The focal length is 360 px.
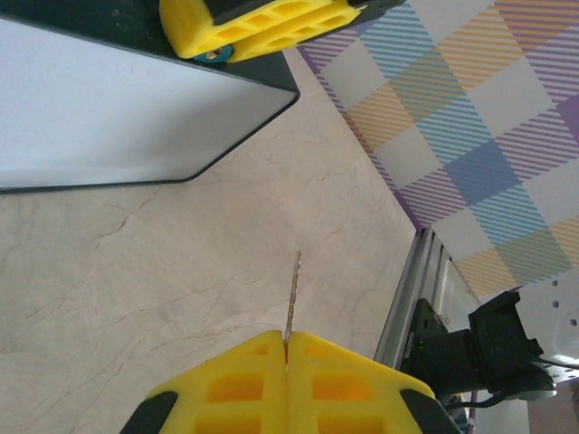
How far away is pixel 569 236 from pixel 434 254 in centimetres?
21.3

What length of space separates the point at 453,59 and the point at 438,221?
0.923 feet

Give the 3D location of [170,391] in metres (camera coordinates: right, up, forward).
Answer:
(-0.021, -0.031, 0.064)

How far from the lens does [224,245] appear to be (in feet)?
0.931

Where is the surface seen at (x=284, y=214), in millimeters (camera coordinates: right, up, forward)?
(0, 3, 359)

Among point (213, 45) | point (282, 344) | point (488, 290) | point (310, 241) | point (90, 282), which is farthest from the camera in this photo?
point (488, 290)

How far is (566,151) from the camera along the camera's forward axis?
53.7 cm

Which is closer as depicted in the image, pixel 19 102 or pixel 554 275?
pixel 19 102

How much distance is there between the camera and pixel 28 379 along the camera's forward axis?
0.162 meters

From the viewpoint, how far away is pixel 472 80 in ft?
1.823

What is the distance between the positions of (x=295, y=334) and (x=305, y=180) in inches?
13.28

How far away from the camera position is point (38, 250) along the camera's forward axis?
187mm

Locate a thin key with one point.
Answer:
(292, 294)

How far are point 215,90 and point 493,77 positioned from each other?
53.6 centimetres

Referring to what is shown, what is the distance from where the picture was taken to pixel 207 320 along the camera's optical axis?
24.3cm

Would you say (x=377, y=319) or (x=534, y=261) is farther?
(x=534, y=261)

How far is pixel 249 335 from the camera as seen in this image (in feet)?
0.860

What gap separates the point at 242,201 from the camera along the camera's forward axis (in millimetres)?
321
